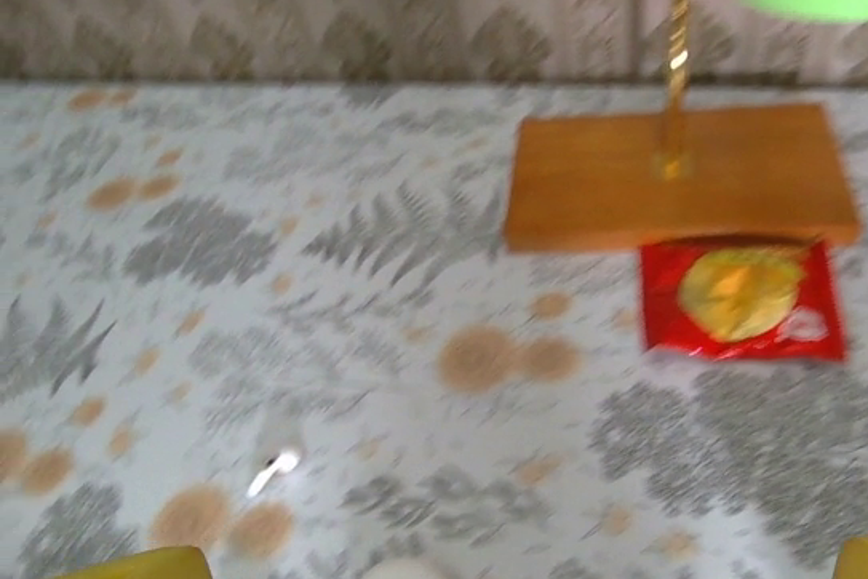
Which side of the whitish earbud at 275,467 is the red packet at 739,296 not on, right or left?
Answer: left
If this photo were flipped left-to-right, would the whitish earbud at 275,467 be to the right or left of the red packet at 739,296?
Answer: right
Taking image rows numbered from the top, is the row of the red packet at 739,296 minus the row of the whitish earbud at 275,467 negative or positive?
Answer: negative
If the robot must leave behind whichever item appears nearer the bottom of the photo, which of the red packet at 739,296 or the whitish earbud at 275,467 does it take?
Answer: the red packet
